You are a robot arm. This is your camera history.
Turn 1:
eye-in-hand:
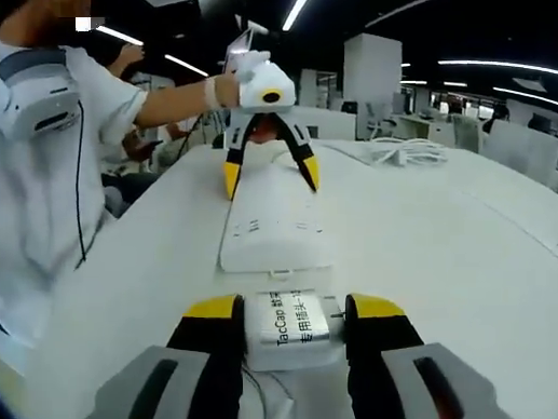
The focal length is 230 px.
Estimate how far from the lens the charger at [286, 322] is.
0.087 m
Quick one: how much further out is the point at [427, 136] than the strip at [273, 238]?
2.369 m
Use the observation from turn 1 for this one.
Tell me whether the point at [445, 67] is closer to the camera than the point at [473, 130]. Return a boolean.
false
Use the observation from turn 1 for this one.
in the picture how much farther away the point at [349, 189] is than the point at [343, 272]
0.160 m
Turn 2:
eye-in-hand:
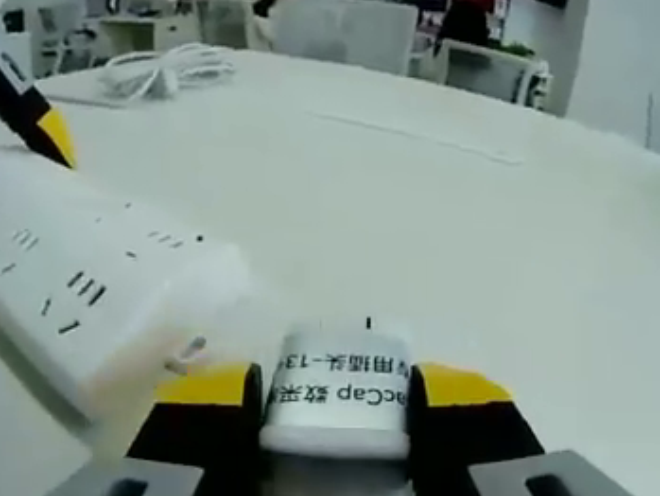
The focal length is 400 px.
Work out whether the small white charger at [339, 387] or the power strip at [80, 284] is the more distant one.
the power strip
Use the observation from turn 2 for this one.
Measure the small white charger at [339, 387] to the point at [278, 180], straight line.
0.208 m
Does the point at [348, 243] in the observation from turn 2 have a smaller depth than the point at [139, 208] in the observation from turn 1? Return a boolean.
true
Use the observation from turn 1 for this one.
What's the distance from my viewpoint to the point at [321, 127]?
2.131 m
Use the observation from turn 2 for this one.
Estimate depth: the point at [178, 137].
0.335 m
